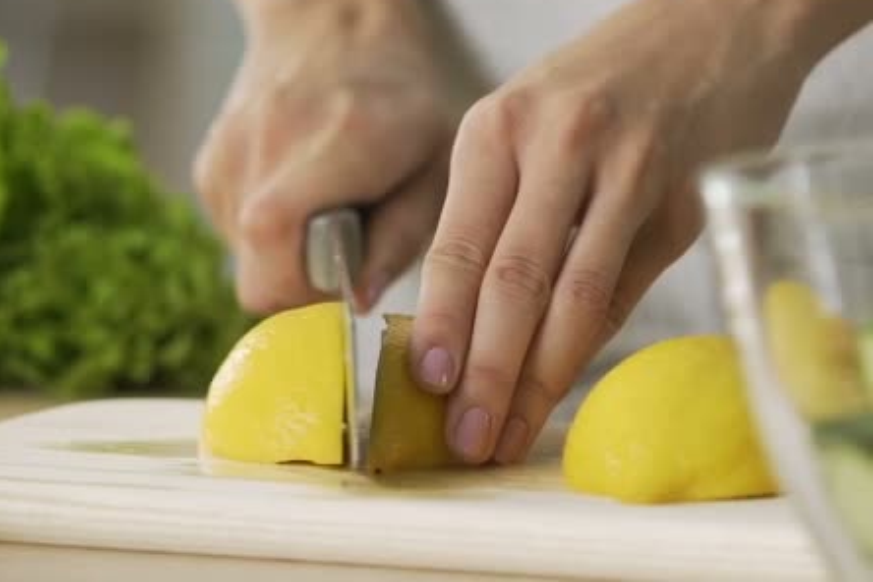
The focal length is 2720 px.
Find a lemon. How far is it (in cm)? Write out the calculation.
Location: (669, 429)
Edge pixels: (565, 449), (748, 411)
Apparent size = √((748 − 565)² + (449 − 411)²) = 187 px
Physical size ≈ 5.3 cm
Distance = focal length × physical size ÷ apparent size = 2720 × 5.3 ÷ 187 = 77.1 cm
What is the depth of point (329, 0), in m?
1.120
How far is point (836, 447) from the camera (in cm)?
60.8
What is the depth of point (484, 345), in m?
0.823
